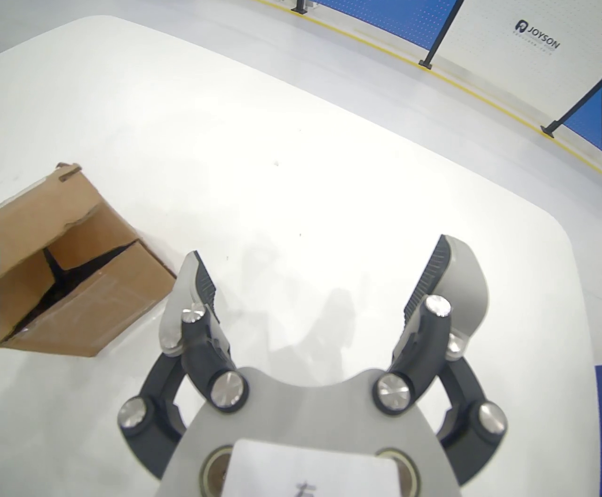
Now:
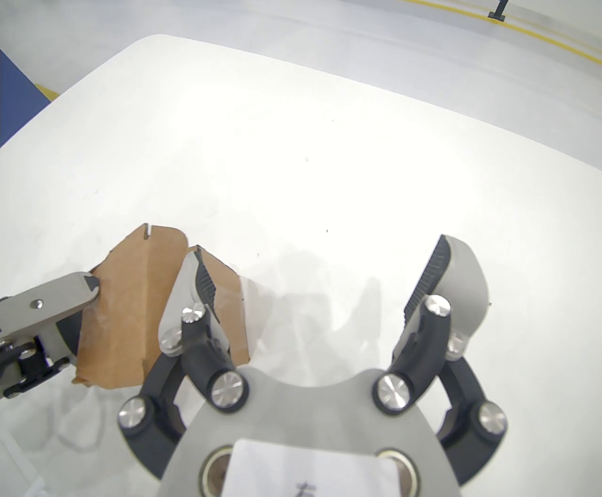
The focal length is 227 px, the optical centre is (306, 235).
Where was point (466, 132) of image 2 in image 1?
[410, 156]
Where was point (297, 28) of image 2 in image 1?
[252, 41]
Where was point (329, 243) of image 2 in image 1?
[296, 246]
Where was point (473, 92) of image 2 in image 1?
[403, 127]
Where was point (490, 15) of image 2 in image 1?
[420, 62]
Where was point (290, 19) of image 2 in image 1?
[245, 31]
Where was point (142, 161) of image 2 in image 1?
[77, 142]
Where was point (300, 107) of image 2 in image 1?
[264, 112]
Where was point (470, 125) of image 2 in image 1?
[412, 150]
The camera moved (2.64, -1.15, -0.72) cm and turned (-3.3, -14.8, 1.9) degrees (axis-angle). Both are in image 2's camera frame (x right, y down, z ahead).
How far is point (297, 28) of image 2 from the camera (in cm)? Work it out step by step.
Same point in image 1: (252, 41)
Lens distortion: too large to triangulate
Depth by eye: about 179.8 cm
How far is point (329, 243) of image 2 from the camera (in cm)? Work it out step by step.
Same point in image 1: (296, 246)
Lens distortion: small
Without the rotation = (296, 246) rotated by (3.3, 14.8, -1.9) degrees = (356, 232)
Disparity in x = 356 - 329 = 27 px
Pixels from centre = 356 - 306 = 50 px
Depth = (focal length * move right - pixels from centre * move ahead) / disparity = (227 * 2.64 - 50 * (-0.72)) / 27 = (599.28 - (-36)) / 27 = 635.28 / 27 = 23.5 cm
